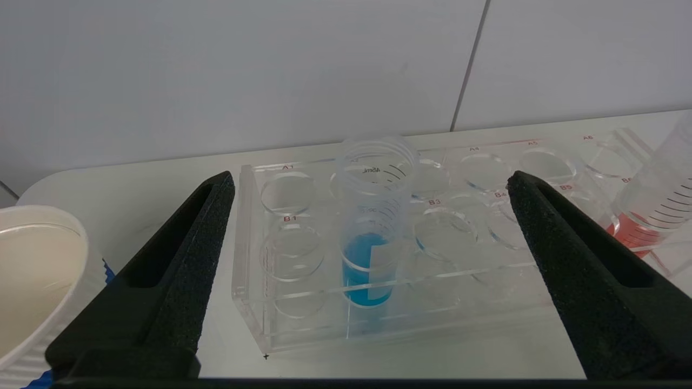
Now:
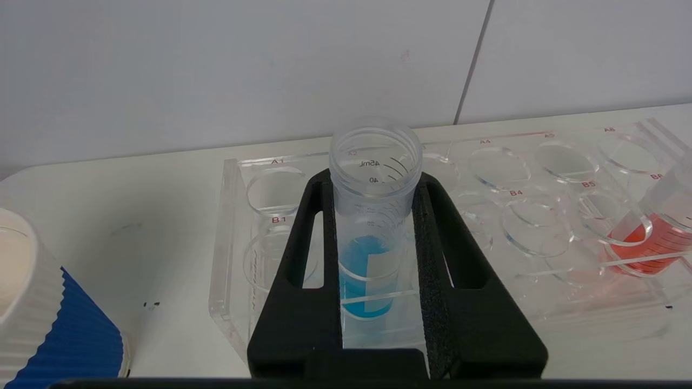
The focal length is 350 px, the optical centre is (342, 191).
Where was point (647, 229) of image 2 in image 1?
[616, 227]
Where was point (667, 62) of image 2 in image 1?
[650, 73]
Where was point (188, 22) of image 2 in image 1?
[206, 41]
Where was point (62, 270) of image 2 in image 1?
[103, 261]
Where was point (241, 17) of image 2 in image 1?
[254, 36]
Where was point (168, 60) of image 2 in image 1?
[186, 75]
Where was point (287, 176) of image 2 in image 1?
[296, 180]
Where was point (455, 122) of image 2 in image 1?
[451, 129]
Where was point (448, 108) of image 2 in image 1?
[444, 117]
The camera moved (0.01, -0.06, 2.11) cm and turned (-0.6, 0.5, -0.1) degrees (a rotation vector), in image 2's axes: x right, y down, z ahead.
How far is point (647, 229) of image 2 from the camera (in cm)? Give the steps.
Same point in image 1: (616, 227)
Lens distortion: small
Without the rotation = (616, 227) rotated by (0.6, -0.5, 0.1) degrees = (611, 224)
Disparity in x = 611 − 647 = -36 px
Pixels from centre = 611 − 342 = 269 px
Depth = (focal length × move right − pixels from centre × move ahead) ÷ disparity = (350 × 0.01 − 269 × 2.11) ÷ (-36) = (3.5 − 567.59) ÷ (-36) = -564.09 ÷ (-36) = 15.7 cm
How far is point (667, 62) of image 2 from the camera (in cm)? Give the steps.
Same point in image 1: (650, 73)
Lens distortion: small
Without the rotation = (650, 73) rotated by (0.6, -0.5, 0.1) degrees = (646, 70)
Disparity in x = 646 − 667 = -21 px
Pixels from centre = 646 − 342 = 304 px
Depth = (focal length × move right − pixels from centre × move ahead) ÷ disparity = (350 × 0.01 − 304 × 2.11) ÷ (-21) = (3.5 − 641.44) ÷ (-21) = -637.94 ÷ (-21) = 30.4 cm
